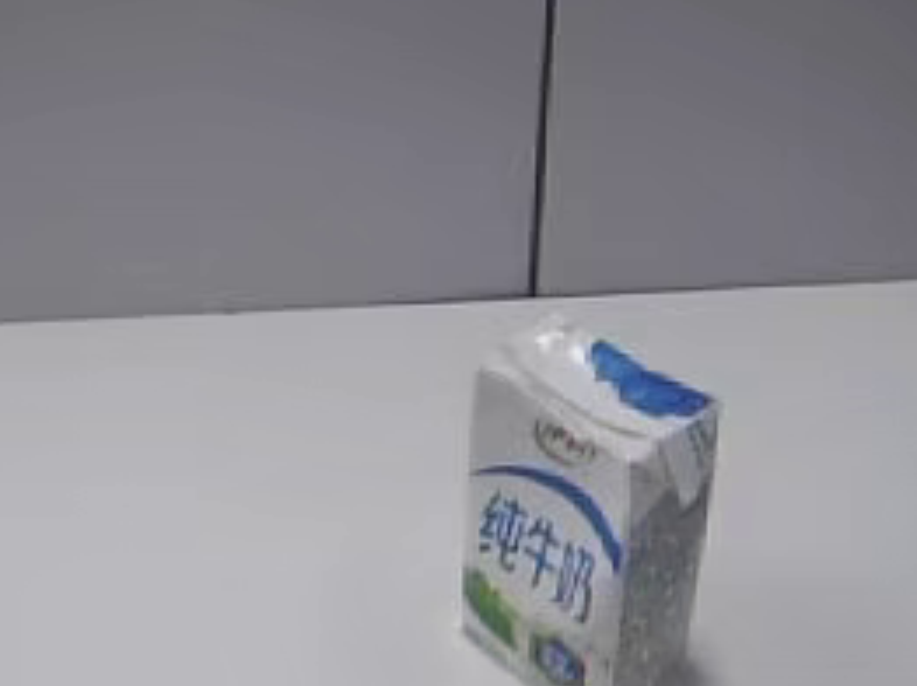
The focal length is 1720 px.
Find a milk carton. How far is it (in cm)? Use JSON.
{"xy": [589, 449], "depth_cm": 46.0}
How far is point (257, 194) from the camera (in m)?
0.651
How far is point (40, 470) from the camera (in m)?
0.597
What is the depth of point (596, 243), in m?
0.683
